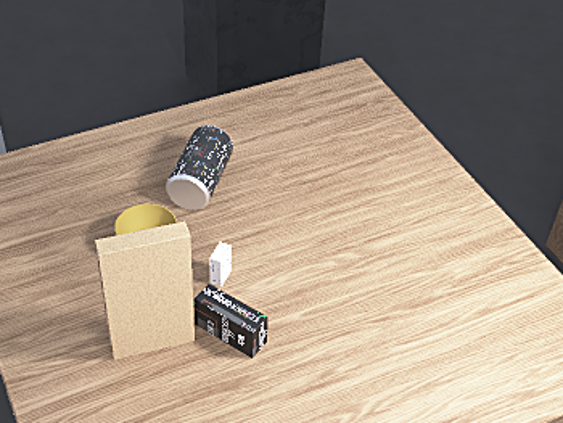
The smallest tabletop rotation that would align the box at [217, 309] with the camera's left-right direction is 34°.
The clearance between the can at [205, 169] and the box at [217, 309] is 6.9 in.
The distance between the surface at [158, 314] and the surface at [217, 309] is 3.0 in.
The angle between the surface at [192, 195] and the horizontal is 90°.
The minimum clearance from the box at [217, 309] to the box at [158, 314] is 0.3 in.
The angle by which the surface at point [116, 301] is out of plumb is 0°.
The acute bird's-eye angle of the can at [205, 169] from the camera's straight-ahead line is 13°.
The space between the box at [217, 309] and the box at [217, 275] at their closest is 1.6 in.
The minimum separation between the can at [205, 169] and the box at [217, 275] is 4.0 in.
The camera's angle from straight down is 46°.
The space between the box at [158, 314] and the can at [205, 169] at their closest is 8.1 in.
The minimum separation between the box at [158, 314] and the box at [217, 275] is 3.0 in.
